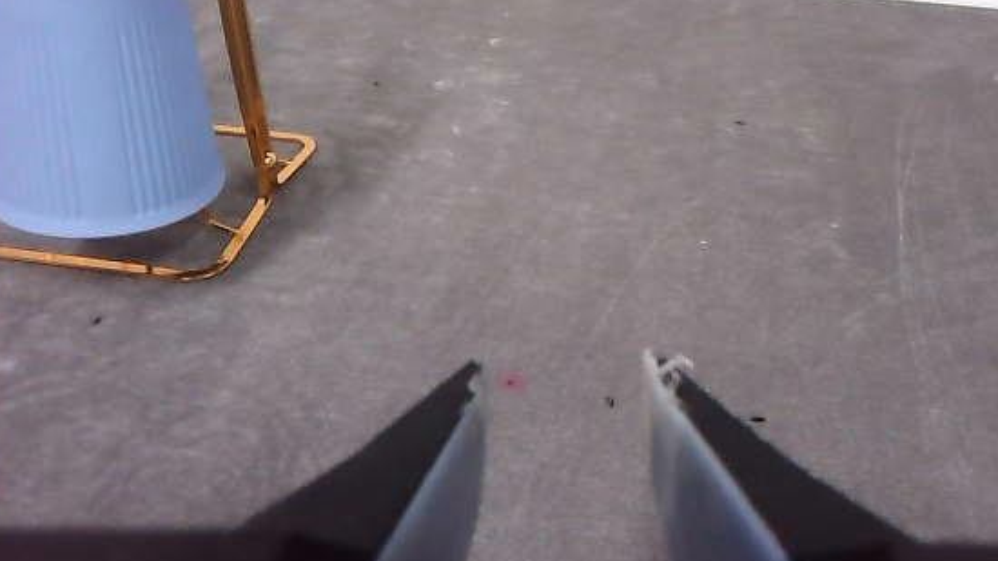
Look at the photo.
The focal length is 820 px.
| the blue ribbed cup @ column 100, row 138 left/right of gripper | left |
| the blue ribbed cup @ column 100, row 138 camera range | 0.275 m |
